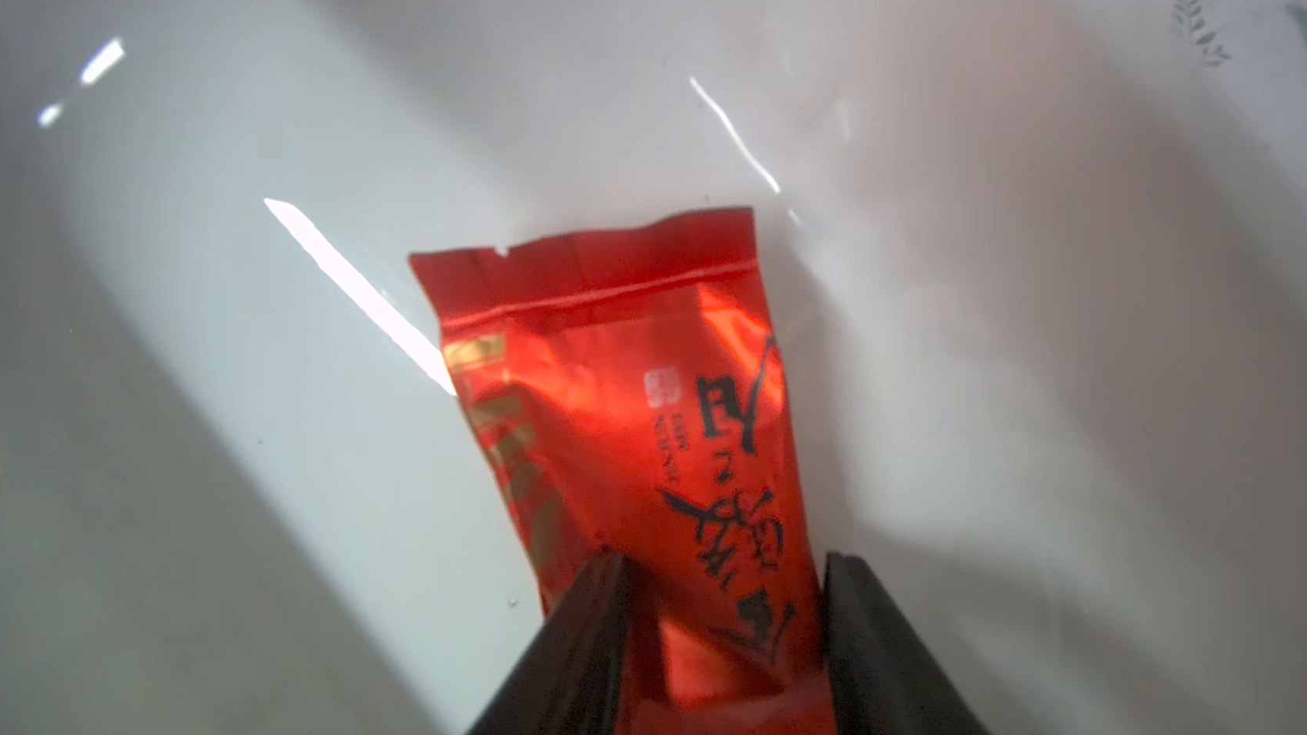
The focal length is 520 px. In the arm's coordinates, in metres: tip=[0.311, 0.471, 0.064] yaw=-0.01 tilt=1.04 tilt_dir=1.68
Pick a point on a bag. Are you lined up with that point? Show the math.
Bag: at (608, 342)
Where the gripper would land if it went straight down: (726, 589)
Error right in the image: about -0.015 m
Error up in the image: about 0.034 m
Image right, in the arm's axes = (cos(yaw), sin(yaw)) = (cos(-0.01), sin(-0.01)) = (1.000, -0.010)
Image up, in the arm's axes = (-sin(yaw), cos(yaw)) = (0.010, 1.000)
Move = error right * image right + error up * image up = -0.015 * (1.000, -0.010) + 0.034 * (0.010, 1.000) = (-0.015, 0.034) m
New position = tip + move = (0.311, 0.471) + (-0.015, 0.034) = (0.296, 0.505) m
Distance to move = sqrt((-0.015)^2 + 0.034^2) = 0.037 m
Lined up (within 0.02 m)? 0.037 >= 0.02, so no
